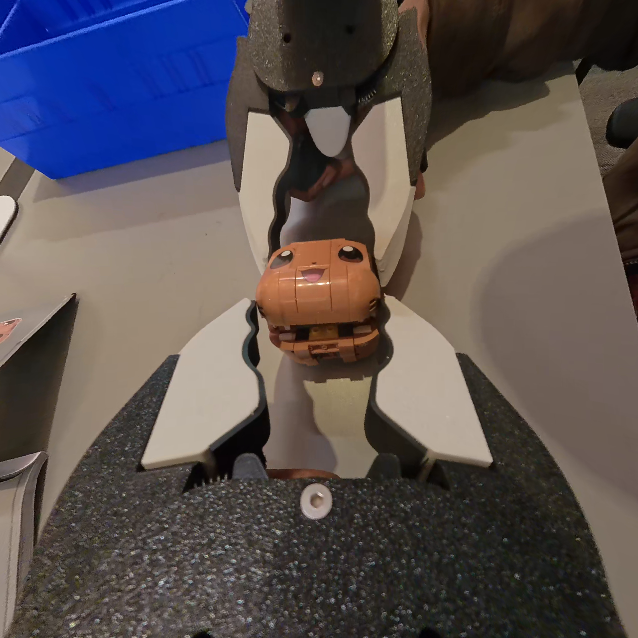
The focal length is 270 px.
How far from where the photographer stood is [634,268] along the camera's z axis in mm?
191

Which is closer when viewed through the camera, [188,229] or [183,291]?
[183,291]

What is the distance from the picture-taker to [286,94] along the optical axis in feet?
0.454

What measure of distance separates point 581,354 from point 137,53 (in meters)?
0.370

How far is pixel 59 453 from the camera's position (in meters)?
0.196

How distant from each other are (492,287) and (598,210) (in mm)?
93

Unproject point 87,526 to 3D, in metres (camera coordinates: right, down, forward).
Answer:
(-0.043, 0.039, 0.050)

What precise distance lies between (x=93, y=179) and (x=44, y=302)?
14.8 centimetres

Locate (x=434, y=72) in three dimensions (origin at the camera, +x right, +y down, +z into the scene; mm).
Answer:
(86, -185, 201)

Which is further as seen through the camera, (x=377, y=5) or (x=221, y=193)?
(x=221, y=193)

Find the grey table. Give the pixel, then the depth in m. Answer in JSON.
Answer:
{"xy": [138, 259], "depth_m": 0.247}

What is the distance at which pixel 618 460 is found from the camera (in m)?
0.140

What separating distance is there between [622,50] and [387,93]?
25.1 centimetres

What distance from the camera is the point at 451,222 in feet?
0.667

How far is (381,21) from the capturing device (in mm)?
119

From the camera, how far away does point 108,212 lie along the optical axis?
276 mm

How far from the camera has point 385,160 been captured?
0.137 metres

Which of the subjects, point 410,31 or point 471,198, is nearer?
point 410,31
